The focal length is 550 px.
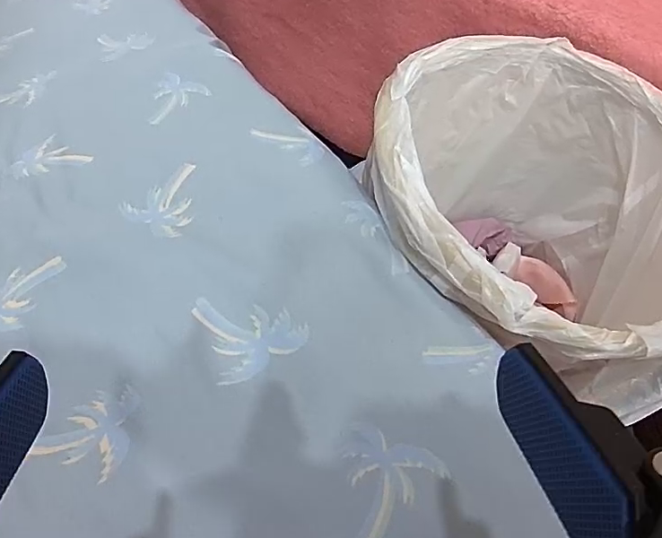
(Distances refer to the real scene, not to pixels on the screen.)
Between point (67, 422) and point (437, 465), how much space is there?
15.0 centimetres

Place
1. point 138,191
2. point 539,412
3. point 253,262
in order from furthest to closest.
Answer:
point 138,191
point 253,262
point 539,412

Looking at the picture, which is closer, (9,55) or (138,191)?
(138,191)

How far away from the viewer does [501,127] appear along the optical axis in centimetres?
40.4

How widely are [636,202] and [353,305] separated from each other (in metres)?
0.257

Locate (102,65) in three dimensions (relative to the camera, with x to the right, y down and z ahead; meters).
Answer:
(-0.160, -0.142, 0.347)

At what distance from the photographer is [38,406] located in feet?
0.315

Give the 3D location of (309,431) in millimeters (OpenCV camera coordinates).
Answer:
(-8, 65, 213)

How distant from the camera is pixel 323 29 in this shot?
0.485 metres

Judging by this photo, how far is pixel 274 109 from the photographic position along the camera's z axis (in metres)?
0.323

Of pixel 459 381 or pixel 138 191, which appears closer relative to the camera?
pixel 459 381

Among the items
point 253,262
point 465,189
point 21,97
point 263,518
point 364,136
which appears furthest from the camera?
point 364,136

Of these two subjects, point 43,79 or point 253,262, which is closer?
point 253,262

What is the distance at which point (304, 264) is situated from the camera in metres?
0.257

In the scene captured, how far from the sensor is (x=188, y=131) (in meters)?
0.309

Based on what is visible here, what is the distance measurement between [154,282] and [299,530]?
0.426 feet

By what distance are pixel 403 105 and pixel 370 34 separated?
0.653 feet

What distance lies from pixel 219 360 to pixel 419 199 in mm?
117

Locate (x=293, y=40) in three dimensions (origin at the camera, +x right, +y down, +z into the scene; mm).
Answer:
(-35, -227, 517)

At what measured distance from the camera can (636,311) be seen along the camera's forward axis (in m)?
0.365

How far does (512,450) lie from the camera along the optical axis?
0.685ft

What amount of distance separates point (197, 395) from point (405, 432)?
85mm

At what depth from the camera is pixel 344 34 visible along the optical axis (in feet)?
1.559
